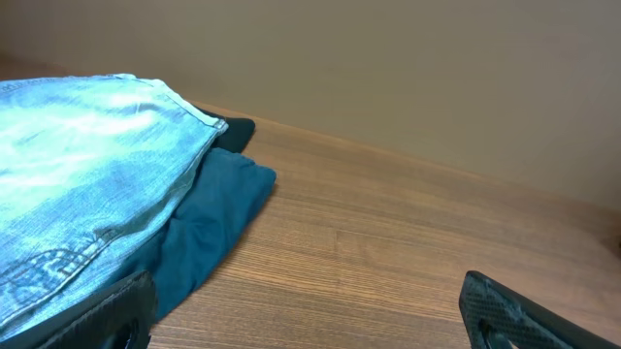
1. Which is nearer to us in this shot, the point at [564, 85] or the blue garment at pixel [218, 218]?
blue garment at pixel [218, 218]
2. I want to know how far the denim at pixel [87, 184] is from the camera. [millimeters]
276
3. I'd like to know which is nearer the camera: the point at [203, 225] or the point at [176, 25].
point at [203, 225]
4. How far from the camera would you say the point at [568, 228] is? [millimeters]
577
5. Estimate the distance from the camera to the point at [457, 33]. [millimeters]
519
